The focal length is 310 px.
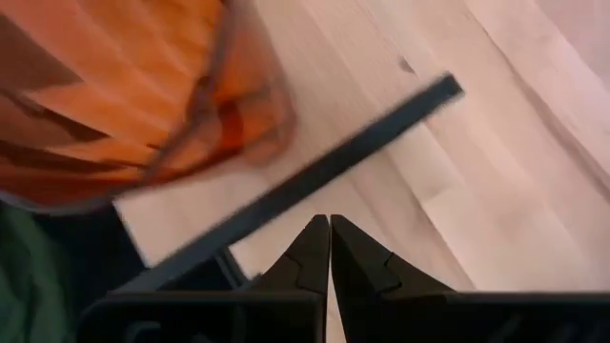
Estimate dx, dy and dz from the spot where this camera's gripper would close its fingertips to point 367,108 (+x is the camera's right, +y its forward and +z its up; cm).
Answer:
(2.4, 5.5, 5.3)

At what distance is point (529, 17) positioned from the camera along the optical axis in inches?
11.01

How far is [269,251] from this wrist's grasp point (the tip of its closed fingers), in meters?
0.236

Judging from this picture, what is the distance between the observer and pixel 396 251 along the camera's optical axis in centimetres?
30.3

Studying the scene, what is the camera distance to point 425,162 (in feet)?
0.979

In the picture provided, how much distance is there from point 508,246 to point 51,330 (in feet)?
2.171

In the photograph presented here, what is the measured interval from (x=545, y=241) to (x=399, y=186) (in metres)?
0.137

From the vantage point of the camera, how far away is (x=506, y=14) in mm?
284

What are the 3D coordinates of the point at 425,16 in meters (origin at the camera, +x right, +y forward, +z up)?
(0.121, 0.299, 0.153)

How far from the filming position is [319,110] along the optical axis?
169 millimetres

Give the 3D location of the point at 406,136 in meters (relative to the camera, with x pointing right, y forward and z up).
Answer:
(0.103, 0.302, 0.036)

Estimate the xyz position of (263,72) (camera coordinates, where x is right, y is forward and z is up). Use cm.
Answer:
(-2.2, 17.7, 5.8)

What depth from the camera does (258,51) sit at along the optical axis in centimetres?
17.7

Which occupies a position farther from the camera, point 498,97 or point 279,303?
point 498,97

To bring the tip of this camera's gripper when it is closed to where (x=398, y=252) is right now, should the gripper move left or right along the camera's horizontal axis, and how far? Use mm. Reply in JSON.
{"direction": "right", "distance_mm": 85}

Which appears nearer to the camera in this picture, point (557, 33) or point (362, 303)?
point (362, 303)

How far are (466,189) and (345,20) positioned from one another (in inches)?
8.10

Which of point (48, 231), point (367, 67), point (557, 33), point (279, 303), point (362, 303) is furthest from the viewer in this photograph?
point (48, 231)

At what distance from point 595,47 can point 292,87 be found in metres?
0.288

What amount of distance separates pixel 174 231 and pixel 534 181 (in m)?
0.306

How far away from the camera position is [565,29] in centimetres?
27.4

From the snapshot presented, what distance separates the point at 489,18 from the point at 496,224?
0.193 m

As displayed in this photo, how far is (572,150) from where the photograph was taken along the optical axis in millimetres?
272

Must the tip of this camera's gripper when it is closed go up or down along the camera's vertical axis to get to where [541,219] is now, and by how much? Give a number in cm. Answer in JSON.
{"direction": "down", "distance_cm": 2.4}

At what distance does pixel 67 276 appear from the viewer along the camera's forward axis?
20.90 inches

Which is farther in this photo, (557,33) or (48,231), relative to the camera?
(48,231)

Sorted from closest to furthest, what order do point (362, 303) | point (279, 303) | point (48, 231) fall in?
point (279, 303)
point (362, 303)
point (48, 231)
